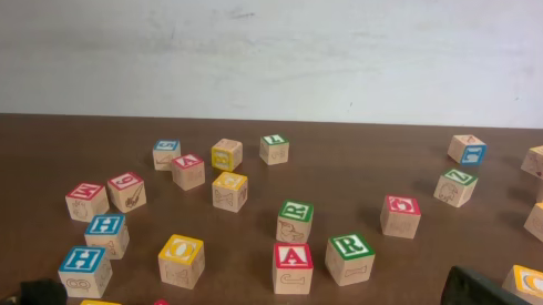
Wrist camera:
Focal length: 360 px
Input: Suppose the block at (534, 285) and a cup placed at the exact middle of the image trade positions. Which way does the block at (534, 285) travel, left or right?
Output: left
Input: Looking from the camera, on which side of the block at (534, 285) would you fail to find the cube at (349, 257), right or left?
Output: right
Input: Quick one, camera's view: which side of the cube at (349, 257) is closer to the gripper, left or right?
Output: left
